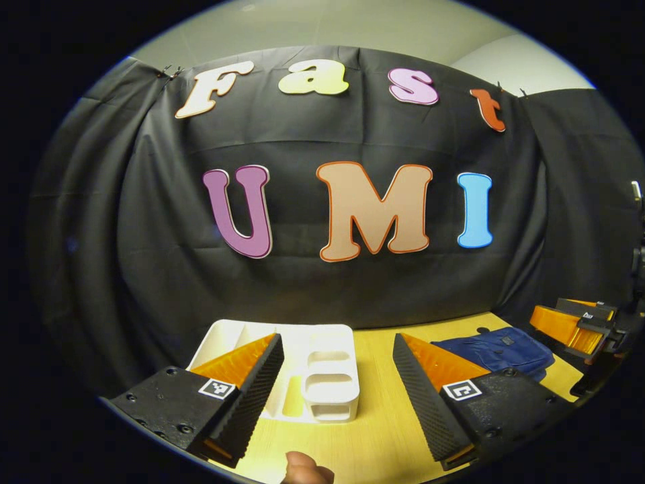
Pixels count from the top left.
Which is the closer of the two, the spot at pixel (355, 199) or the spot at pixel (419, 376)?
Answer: The spot at pixel (419, 376).
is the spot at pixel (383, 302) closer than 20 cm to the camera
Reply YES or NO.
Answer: NO.
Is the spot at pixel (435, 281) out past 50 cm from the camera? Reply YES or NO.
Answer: NO.
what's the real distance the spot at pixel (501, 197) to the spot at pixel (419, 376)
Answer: 35.0 cm.
